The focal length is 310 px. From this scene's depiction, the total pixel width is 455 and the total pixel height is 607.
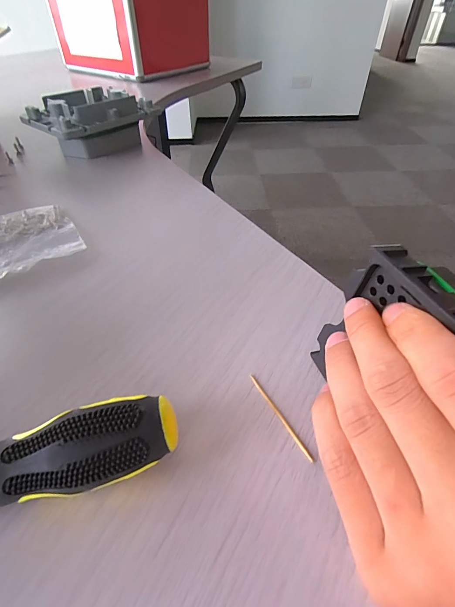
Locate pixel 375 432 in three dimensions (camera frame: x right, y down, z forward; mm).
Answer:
(49, 43, 103)

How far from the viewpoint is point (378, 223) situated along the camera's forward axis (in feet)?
5.37

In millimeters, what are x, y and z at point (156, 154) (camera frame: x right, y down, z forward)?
(-96, -202, 419)

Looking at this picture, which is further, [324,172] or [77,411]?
[324,172]

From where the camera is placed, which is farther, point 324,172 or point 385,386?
point 324,172

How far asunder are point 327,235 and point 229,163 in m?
1.09

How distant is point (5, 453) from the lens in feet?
0.40

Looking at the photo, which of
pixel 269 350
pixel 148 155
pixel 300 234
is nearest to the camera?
pixel 269 350

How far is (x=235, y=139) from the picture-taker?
252.4 centimetres

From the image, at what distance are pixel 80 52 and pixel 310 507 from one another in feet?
3.55

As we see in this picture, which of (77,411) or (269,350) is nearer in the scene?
(77,411)

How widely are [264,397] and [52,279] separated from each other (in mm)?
185

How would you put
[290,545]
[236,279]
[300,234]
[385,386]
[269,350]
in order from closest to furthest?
[385,386] → [290,545] → [269,350] → [236,279] → [300,234]

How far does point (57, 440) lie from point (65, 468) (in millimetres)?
11

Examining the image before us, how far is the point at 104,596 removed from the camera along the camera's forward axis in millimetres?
114

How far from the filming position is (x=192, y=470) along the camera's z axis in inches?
5.63

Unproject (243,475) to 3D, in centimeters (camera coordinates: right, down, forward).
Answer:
(0.8, 7.9, 14.2)

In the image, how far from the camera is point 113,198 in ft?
1.24

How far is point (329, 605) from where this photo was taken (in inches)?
4.41

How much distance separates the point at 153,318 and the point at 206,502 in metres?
0.12

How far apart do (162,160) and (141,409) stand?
0.37 m

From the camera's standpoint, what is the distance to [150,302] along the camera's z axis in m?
0.22

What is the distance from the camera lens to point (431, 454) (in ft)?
0.29
